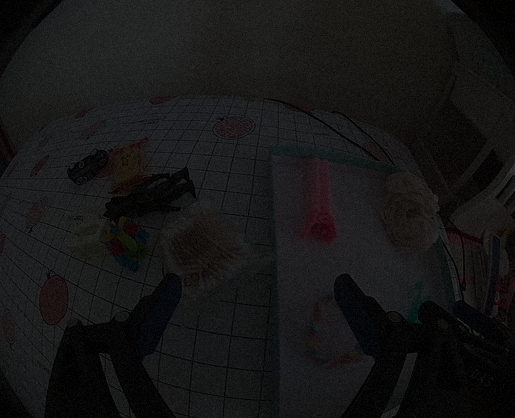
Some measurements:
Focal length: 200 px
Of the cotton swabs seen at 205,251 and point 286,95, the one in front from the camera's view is the cotton swabs seen at 205,251.
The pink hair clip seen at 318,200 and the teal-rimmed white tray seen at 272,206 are 50 mm apart.
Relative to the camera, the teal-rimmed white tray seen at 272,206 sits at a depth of 180 mm.
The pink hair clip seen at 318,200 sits 192 mm from the camera.
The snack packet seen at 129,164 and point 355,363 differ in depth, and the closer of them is point 355,363.
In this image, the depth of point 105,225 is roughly 156 mm.
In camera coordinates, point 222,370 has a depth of 128 mm.
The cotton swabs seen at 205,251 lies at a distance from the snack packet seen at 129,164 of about 156 mm.
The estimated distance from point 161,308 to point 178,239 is 82 mm.
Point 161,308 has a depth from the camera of 77 mm.
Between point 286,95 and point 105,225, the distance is 448 mm.
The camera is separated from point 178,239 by 152 mm.
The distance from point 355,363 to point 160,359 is 176 mm.
